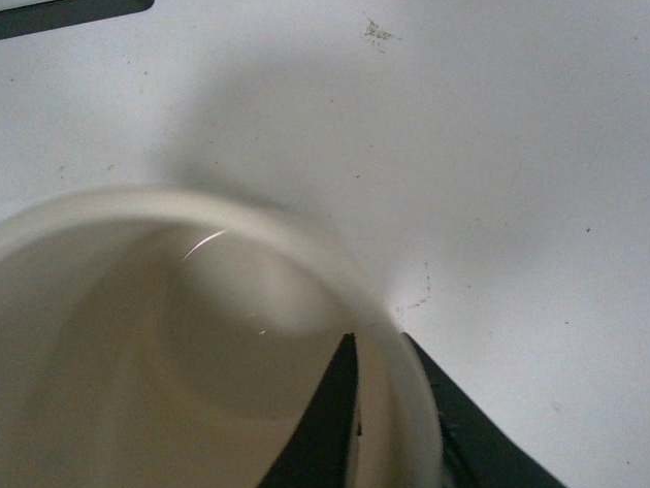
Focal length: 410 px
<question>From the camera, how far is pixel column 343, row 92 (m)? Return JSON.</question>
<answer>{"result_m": 0.147}</answer>
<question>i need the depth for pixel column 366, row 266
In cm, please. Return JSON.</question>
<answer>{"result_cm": 15.0}</answer>
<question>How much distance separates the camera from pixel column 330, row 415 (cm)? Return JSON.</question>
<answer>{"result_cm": 7.1}</answer>
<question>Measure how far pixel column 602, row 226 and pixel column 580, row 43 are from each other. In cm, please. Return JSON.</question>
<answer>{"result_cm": 6.4}</answer>
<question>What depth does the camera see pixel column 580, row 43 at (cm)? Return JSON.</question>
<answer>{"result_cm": 14.3}</answer>
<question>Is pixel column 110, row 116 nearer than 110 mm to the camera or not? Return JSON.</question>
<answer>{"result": false}</answer>
